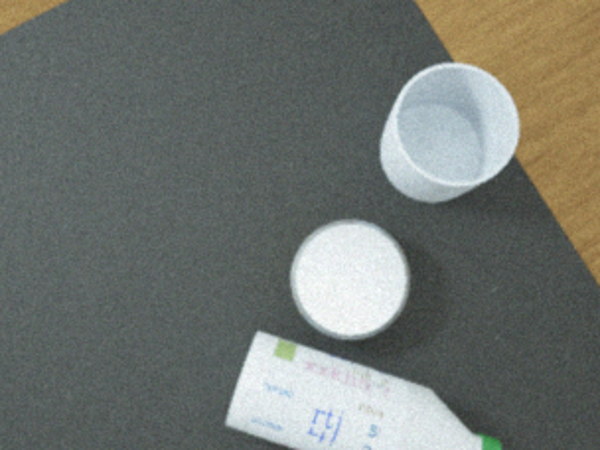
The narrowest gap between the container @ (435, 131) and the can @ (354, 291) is 4 cm.
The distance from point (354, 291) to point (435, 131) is 15 cm.
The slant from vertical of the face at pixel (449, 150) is 90°.
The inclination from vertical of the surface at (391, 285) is 90°.
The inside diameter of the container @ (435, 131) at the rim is 8 cm.
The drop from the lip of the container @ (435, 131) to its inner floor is 7 cm.
